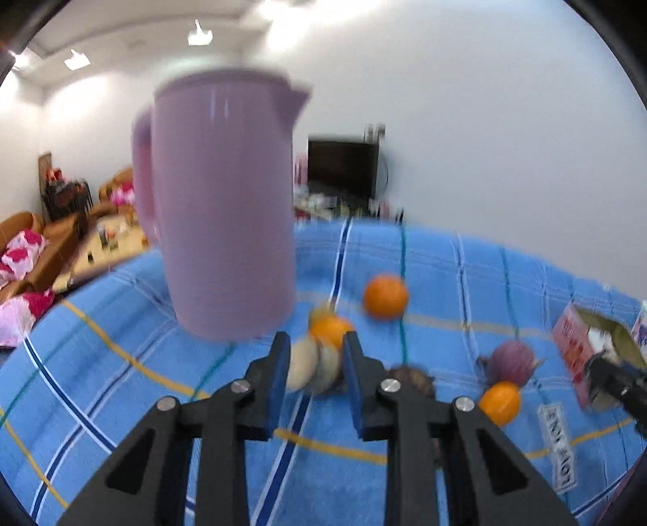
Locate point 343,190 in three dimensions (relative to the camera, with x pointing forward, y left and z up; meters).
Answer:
(1.813, -0.209, 0.661)

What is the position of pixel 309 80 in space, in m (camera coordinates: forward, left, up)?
(1.882, 0.066, 1.938)

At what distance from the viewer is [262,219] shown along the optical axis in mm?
191

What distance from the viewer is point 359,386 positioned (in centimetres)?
8.2

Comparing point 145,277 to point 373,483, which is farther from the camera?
point 145,277

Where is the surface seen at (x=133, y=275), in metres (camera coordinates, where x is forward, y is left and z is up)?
(0.247, 0.228, 0.002)

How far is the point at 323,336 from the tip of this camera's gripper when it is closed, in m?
0.068

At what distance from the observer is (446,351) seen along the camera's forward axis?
0.700ft

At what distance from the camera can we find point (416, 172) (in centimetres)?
140.3

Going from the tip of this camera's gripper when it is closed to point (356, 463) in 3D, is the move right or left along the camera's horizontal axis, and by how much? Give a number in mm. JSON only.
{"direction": "right", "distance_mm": 26}

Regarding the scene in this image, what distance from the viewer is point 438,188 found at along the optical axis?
4.302 feet

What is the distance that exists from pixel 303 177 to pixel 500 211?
1.710 metres

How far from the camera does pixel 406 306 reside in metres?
0.254

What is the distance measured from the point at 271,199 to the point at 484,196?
1367mm

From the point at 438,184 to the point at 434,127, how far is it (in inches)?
14.46

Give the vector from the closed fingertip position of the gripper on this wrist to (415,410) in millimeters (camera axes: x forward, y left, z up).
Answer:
(-66, -31, -6)

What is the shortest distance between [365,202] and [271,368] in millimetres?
1700

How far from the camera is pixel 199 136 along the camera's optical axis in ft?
0.455

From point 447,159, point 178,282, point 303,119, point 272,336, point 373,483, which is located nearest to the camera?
point 373,483

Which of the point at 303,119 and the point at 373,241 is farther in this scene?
the point at 303,119

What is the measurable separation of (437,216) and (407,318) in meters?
1.361

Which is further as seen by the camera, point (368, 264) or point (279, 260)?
point (368, 264)

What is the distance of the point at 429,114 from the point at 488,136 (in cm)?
41.1

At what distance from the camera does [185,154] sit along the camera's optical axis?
144mm

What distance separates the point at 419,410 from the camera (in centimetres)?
6.3

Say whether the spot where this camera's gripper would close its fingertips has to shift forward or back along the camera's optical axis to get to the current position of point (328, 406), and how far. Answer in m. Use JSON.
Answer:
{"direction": "forward", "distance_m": 0.034}

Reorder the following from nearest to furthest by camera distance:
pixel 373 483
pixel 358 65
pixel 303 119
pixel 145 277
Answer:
pixel 373 483, pixel 145 277, pixel 358 65, pixel 303 119
